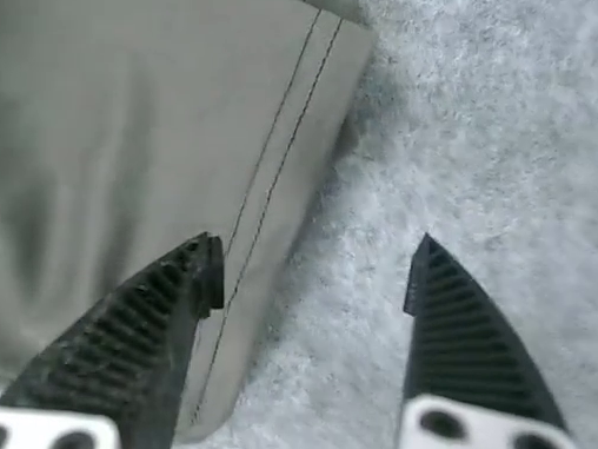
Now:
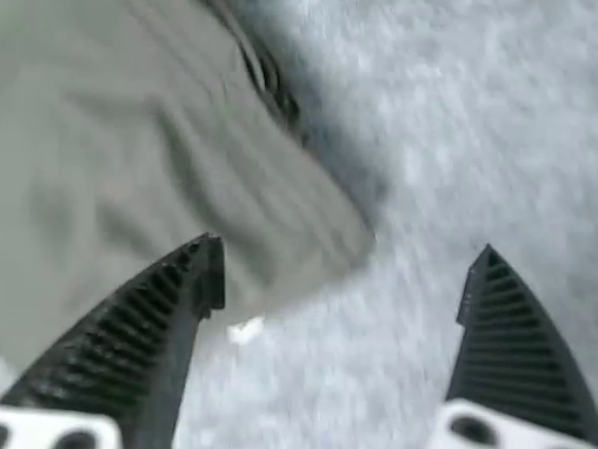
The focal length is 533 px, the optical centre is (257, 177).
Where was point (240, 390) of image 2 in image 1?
hidden
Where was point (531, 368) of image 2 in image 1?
on the gripper
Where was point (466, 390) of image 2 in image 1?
on the gripper
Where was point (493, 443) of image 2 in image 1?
on the gripper
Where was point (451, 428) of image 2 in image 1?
on the gripper
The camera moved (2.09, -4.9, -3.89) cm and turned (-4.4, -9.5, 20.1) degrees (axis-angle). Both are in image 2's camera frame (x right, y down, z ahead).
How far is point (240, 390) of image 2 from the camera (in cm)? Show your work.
Same point in image 1: hidden, so can't triangulate
Depth ≈ 24.6 cm
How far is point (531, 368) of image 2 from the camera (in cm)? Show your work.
Same point in image 1: it moves with the camera, so can't triangulate
Depth ≈ 8.8 cm
